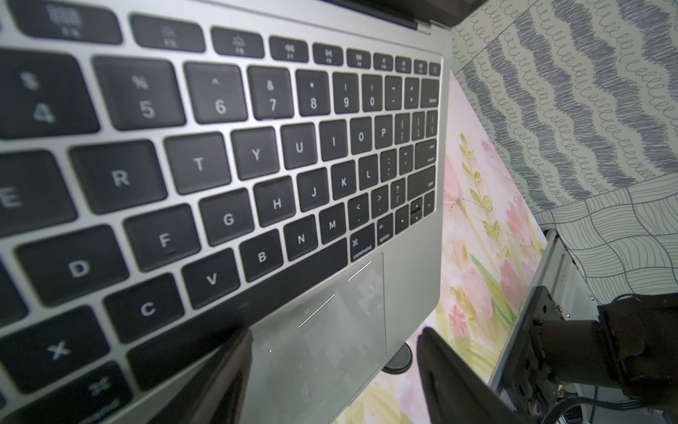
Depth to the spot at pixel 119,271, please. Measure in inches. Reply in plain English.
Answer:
The spot at pixel 119,271 lies at roughly 2.6 inches from the camera.
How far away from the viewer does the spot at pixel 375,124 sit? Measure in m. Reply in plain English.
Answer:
From the lens, the spot at pixel 375,124 is about 0.127 metres away.
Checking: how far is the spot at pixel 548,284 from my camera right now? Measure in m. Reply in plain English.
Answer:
Seen from the camera, the spot at pixel 548,284 lies at a depth of 0.402 metres.
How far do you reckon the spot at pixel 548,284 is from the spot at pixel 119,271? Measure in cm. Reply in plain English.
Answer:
From the spot at pixel 548,284 to the spot at pixel 119,271 it is 54.9 centimetres.
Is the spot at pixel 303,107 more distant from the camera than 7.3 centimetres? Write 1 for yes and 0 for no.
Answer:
1
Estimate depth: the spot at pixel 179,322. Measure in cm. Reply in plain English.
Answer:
Along the camera's viewing axis, the spot at pixel 179,322 is 7.9 centimetres out.
